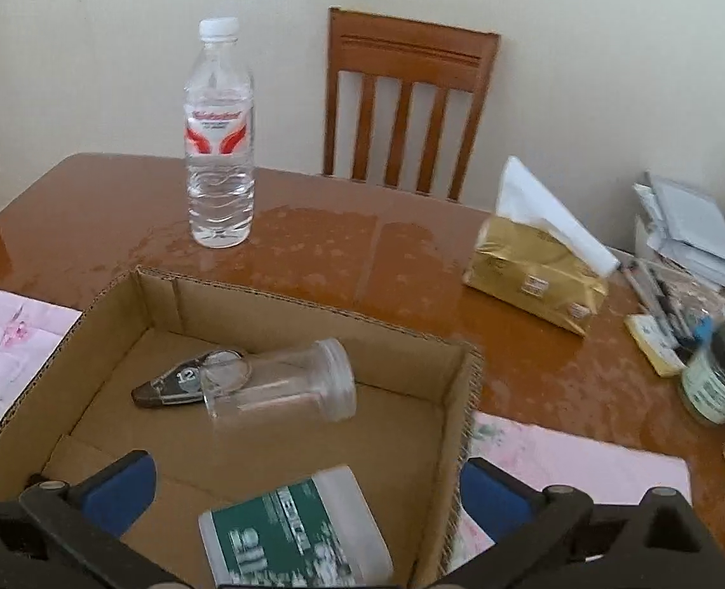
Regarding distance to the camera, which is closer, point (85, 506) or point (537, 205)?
point (85, 506)

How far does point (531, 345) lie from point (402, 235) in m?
0.181

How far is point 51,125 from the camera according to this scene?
1.280 metres

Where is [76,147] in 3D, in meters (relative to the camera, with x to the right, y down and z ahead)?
(-0.937, -0.525, 1.329)

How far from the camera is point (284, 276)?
435mm

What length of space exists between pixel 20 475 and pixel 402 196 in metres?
0.490

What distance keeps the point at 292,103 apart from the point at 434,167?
0.400 metres

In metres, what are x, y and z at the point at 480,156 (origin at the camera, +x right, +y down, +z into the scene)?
(0.309, -0.361, 1.171)

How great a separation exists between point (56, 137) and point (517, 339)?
1.593 m

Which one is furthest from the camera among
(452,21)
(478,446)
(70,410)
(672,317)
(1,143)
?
(1,143)

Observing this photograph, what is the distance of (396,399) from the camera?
33.1cm

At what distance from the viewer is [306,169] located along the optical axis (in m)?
1.278

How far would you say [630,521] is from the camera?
7.0 cm

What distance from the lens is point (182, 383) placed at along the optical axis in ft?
0.986

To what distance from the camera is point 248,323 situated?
322mm

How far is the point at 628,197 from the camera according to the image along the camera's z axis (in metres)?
1.144

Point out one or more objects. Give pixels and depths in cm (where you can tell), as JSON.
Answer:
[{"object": "water bottle", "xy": [220, 132]}, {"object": "small dark gadget", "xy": [178, 387], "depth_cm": 29.9}, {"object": "cardboard box", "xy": [459, 414], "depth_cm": 27.4}, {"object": "plastic tub", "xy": [294, 533], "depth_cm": 20.1}]

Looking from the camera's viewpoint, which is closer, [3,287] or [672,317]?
[3,287]
